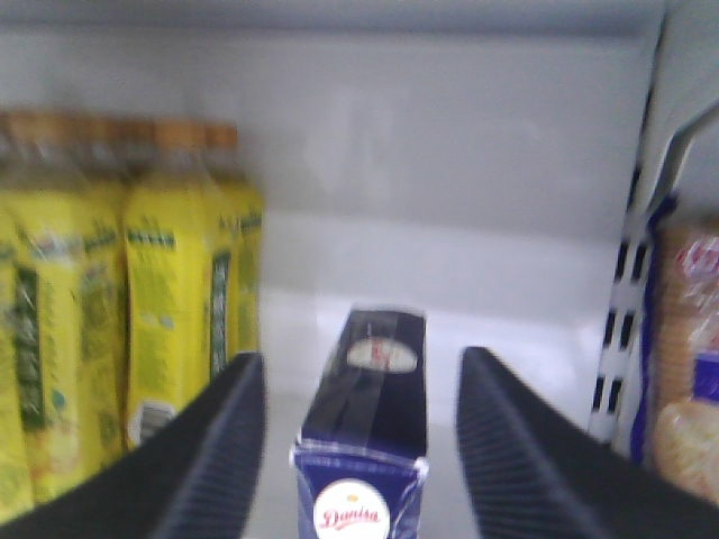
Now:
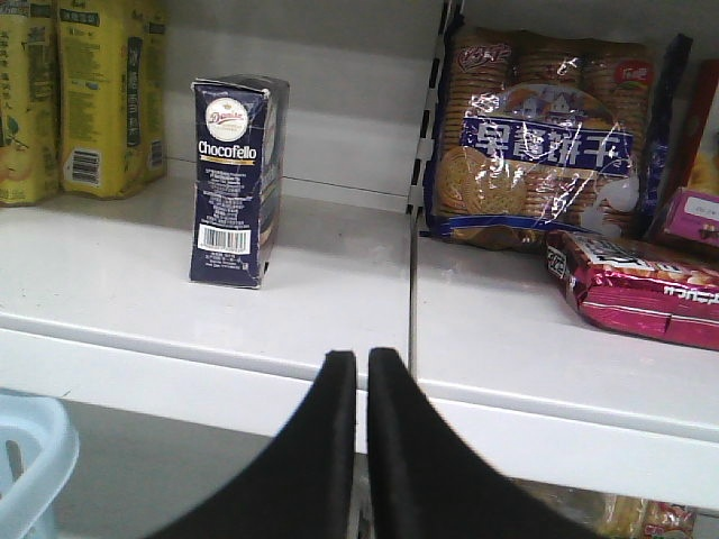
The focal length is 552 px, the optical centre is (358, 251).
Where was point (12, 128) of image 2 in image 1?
[58, 405]
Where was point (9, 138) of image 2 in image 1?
[53, 419]
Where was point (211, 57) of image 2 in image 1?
[317, 249]
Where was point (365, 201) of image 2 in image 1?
hidden
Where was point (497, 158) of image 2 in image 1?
out of view
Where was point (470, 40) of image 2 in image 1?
[693, 237]
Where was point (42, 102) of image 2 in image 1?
[100, 359]
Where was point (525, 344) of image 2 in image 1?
out of view
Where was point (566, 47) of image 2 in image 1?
out of view
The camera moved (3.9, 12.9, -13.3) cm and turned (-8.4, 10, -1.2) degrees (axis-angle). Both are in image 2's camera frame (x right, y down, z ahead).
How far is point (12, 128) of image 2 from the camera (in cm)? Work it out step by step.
Same point in image 1: (58, 405)
Lens distortion: small
Corrected for the turn = (58, 405) rotated by (8.4, -10, 1.2) degrees = (-72, 326)
Disparity in y = 326 - 128 = 198 px
Pixels from centre = 326 - 251 = 75 px
Depth = (focal length × move down - pixels from centre × move ahead) / disparity = (552 × 12.9 - 75 × (-13.3)) / 198 = (7120.8 - (-997.5)) / 198 = 8118.3 / 198 = 41.0 cm
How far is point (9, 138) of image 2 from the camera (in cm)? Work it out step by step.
Same point in image 1: (53, 419)
Lens distortion: small
Corrected for the turn = (53, 419) rotated by (8.4, -10, 1.2) degrees = (-77, 341)
Disparity in y = 341 - 138 = 203 px
Pixels from centre = 341 - 251 = 90 px
Depth = (focal length × move down - pixels from centre × move ahead) / disparity = (552 × 12.9 - 90 × (-13.3)) / 203 = (7120.8 - (-1197)) / 203 = 8317.8 / 203 = 41.0 cm
